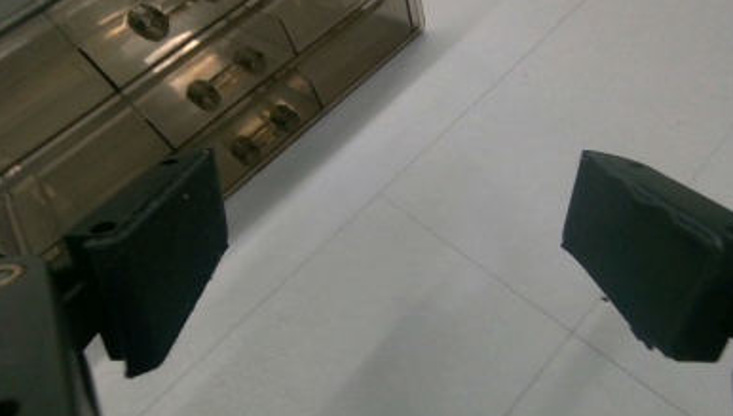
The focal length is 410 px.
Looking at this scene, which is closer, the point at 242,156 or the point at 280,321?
the point at 280,321

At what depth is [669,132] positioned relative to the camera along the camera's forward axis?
0.159 m

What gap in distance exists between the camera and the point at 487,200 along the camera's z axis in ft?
0.534

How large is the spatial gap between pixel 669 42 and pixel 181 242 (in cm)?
21.9

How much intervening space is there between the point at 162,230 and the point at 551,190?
0.451 feet

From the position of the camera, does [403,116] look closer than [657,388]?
No

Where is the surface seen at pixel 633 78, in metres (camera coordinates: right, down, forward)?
(0.116, -0.056, 0.178)

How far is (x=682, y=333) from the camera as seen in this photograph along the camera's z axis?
0.214 feet

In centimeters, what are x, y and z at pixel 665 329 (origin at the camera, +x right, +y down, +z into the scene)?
(4.9, 2.0, 6.7)

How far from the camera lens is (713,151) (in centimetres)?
15.0

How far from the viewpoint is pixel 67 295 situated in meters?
0.062

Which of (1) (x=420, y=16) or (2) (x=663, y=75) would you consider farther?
(1) (x=420, y=16)

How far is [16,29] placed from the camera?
12.0 cm

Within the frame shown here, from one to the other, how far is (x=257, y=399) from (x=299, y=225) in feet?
0.235

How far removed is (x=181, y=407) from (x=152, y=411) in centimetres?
1.1

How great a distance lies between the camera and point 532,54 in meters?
0.202

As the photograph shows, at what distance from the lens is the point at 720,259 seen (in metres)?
0.059

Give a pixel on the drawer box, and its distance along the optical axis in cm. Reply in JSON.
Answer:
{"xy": [185, 67], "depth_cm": 15.8}
